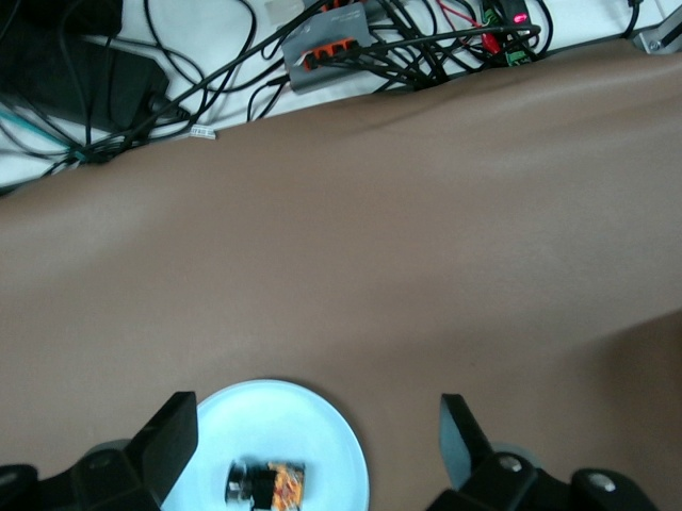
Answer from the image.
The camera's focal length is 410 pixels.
Tell me the along-axis distance from the gripper's tips to the switch at <266, 485>.
18.0 cm
Is the switch at <266, 485> further left than the gripper is?
yes
How far are the tips of the gripper jaws from the power strip at <330, 38>?
40.5 cm
Measure how far the plate at <319, 419> is from the gripper's fingertips.
23.6 cm
